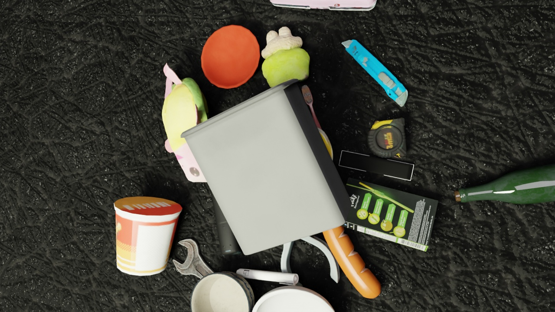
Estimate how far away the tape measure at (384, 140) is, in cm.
67.2
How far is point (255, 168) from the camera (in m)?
0.580
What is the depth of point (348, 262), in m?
0.661
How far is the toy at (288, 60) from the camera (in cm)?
73.3
